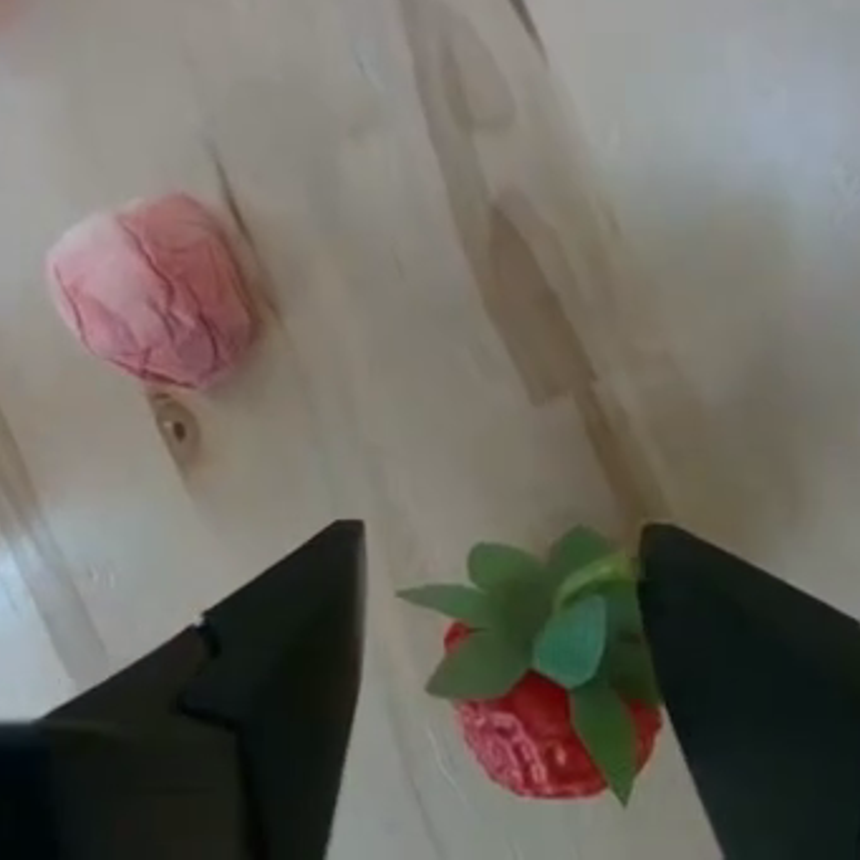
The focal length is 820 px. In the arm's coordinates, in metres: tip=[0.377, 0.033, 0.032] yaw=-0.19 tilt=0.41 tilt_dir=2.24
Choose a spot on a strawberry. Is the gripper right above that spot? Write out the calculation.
Strawberry: pixel (543, 674)
Spot straight below the gripper: (540, 518)
Gap right in the picture ≈ 0.006 m
Gap up in the picture ≈ -0.015 m
Picture right, in the arm's axes = (cos(yaw), sin(yaw)) = (cos(-0.19), sin(-0.19)) = (0.982, -0.189)
Picture up, in the arm's axes = (-sin(yaw), cos(yaw)) = (0.189, 0.982)
Move = gap right * picture right + gap up * picture up = 0.006 * (0.982, -0.189) + (-0.015) * (0.189, 0.982) = (0.003, -0.016) m
Target = tip + move = (0.377, 0.033) + (0.003, -0.016) = (0.380, 0.017) m
Length of the move = sqrt(0.003^2 + (-0.016)^2) = 0.016 m
Lined up (within 0.02 m)? 0.016 < 0.02, so yes
